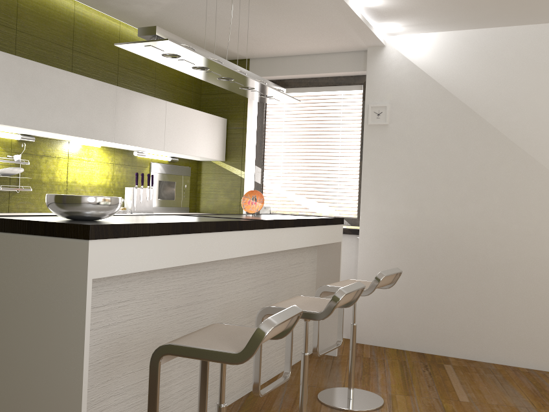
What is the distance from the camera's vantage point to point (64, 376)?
2.08 meters

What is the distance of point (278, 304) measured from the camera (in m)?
2.82

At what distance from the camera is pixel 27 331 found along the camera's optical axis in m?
2.16

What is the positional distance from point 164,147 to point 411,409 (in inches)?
112

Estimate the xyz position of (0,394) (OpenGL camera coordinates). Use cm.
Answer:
(-106, -73, -221)

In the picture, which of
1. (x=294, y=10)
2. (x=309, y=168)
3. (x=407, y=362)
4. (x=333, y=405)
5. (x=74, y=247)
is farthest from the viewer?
(x=309, y=168)

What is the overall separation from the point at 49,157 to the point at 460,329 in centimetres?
355

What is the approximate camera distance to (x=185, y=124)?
17.0 feet

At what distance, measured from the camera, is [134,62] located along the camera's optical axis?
503 centimetres

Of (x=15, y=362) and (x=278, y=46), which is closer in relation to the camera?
(x=15, y=362)

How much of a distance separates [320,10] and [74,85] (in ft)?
6.05

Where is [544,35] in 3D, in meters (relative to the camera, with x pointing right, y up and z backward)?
(2.15, 1.36, -4.57)

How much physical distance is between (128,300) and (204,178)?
3.50 m

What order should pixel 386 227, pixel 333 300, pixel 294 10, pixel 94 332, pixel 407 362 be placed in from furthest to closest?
pixel 386 227
pixel 407 362
pixel 294 10
pixel 333 300
pixel 94 332

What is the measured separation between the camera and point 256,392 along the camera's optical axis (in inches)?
110

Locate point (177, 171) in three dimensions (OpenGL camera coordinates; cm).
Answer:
(-96, 34, -566)

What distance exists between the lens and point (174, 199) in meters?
5.65

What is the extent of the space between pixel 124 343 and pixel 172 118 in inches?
111

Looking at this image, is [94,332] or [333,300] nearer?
[94,332]

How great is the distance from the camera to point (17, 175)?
155 inches

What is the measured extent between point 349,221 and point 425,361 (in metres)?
1.47

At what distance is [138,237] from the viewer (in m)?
2.29

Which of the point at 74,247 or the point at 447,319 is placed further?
the point at 447,319
